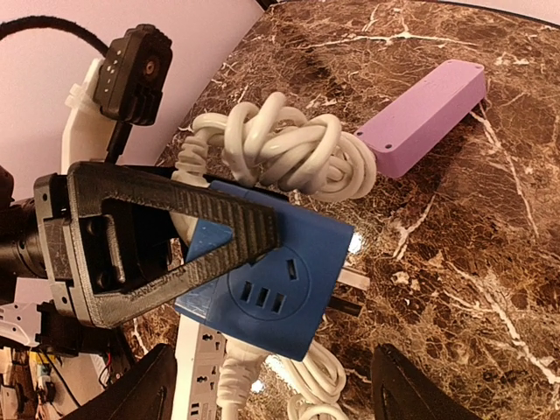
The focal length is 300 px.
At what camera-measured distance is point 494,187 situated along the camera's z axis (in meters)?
0.220

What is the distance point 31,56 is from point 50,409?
840 mm

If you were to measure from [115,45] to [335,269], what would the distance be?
149mm

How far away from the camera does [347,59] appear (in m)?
0.372

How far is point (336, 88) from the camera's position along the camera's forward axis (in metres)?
0.365

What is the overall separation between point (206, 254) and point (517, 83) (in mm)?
348

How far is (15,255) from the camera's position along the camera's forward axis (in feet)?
0.445

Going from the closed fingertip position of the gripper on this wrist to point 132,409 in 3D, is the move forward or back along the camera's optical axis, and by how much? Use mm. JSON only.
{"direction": "back", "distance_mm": 33}

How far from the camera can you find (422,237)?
24.7 centimetres

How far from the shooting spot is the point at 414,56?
312mm

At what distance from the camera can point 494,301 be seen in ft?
0.630

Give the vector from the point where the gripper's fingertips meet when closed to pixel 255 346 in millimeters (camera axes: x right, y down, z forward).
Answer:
(-7, 2, 17)

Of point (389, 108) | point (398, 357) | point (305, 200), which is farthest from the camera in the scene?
point (305, 200)

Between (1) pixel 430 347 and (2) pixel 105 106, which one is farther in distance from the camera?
(1) pixel 430 347

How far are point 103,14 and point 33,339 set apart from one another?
1.794ft

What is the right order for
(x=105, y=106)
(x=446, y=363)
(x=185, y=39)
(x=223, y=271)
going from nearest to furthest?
(x=223, y=271), (x=105, y=106), (x=446, y=363), (x=185, y=39)

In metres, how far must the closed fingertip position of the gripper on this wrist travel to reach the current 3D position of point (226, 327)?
0.026

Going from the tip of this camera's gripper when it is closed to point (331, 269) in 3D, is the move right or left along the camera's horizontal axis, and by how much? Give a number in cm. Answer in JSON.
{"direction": "right", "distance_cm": 2.1}

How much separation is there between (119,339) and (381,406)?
48.1 centimetres

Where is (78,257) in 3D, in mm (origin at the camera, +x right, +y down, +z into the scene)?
(-74, 18, 98)

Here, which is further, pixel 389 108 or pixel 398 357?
pixel 389 108

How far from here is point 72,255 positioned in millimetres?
98

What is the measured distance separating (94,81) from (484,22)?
0.430 meters

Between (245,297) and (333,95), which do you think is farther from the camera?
(333,95)

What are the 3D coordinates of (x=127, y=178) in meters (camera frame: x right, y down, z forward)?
(-0.052, -0.012, 0.099)

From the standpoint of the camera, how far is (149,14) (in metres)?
0.457

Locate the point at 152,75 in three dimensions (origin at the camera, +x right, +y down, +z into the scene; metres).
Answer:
(-0.064, -0.073, 0.142)
